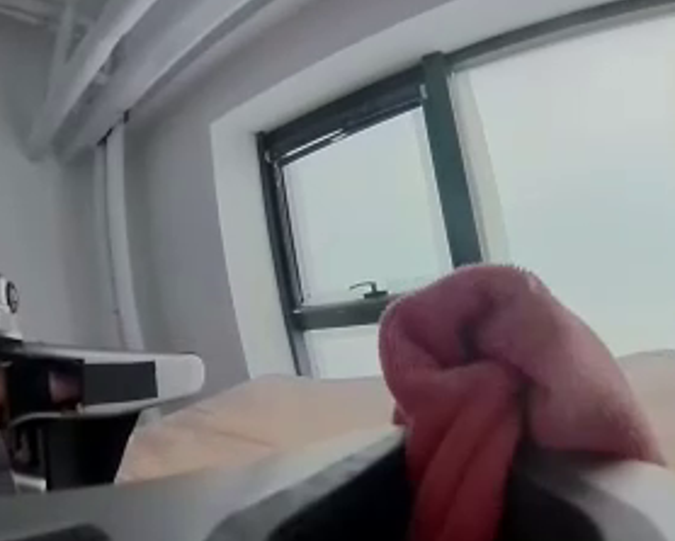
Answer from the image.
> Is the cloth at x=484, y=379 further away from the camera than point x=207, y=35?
No.
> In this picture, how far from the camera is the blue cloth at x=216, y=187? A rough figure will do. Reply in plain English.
This photo doesn't show any blue cloth.
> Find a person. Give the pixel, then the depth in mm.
I don't see a person.
